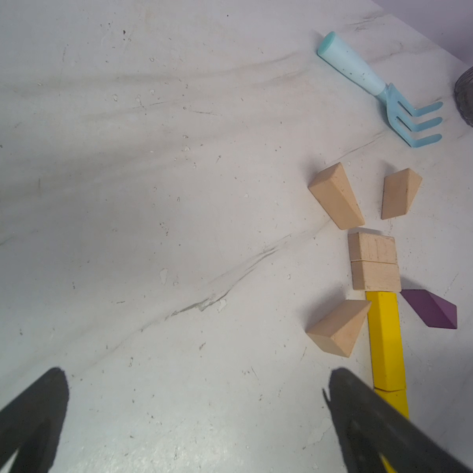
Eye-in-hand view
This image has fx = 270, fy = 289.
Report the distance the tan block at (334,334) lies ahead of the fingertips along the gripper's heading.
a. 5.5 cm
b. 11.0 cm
b
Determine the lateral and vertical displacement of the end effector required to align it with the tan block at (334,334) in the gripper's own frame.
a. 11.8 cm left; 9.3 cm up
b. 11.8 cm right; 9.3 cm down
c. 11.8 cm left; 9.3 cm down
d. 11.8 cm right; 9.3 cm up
b
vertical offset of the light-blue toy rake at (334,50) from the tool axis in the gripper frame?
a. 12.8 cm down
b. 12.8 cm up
b
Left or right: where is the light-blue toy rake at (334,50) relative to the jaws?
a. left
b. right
b
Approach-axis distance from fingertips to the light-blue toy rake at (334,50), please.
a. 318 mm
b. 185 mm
a
